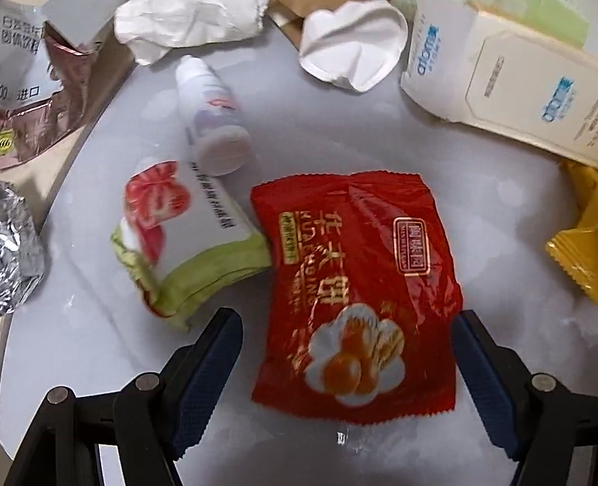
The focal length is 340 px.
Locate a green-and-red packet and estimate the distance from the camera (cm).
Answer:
[185, 237], 11.3 cm

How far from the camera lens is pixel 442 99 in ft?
0.414

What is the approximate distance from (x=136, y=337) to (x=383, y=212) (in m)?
0.116

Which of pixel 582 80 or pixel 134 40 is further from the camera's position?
pixel 134 40

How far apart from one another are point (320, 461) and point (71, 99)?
20.8 centimetres

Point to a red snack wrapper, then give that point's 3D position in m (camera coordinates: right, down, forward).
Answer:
[357,281], at (0.020, 0.013, 0.115)

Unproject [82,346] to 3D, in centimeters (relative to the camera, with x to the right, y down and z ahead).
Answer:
(-10.4, 4.9, 13.4)

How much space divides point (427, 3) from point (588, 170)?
0.109 meters

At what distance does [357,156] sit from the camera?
14.3 centimetres

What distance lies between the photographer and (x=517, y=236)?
0.133 m

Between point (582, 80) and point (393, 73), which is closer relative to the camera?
point (582, 80)

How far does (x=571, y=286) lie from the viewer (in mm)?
127

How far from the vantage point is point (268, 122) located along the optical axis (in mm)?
148

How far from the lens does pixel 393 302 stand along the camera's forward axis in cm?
11.4

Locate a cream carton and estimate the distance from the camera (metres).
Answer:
(535,92), 0.106 metres

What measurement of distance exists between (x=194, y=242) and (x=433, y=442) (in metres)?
0.123

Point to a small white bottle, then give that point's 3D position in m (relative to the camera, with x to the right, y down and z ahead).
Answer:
[213,114], at (-0.035, -0.049, 0.126)

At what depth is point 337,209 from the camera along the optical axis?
0.406 ft

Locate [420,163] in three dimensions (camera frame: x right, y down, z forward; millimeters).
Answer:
(53, -35, 141)

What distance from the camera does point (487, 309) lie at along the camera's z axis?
0.420 ft
